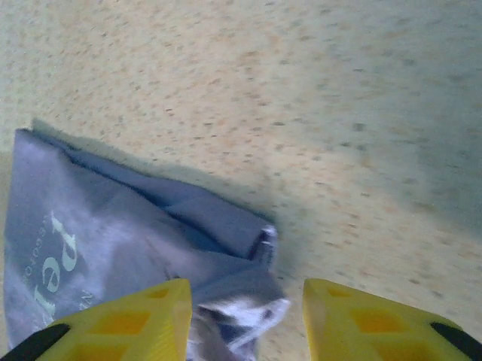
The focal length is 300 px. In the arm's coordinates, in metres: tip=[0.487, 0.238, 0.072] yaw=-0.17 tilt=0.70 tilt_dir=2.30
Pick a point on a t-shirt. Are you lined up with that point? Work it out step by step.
T-shirt: at (114, 226)
Going straight down, the gripper lands at: (311, 250)
Error right in the image ≈ -0.113 m
Error up in the image ≈ 0.005 m
Image right, in the arm's axes = (cos(yaw), sin(yaw)) = (cos(-0.17), sin(-0.17)) = (0.986, -0.169)
Image up, in the arm's axes = (-sin(yaw), cos(yaw)) = (0.169, 0.986)
Move = error right × image right + error up × image up = -0.113 × (0.986, -0.169) + 0.005 × (0.169, 0.986) = (-0.111, 0.024) m
Goal = tip + move = (0.487, 0.238) + (-0.111, 0.024) = (0.376, 0.262) m
Length of the move = √((-0.111)² + 0.024²) = 0.114 m
Lined up (within 0.02 m)? 0.114 ≥ 0.02, so no
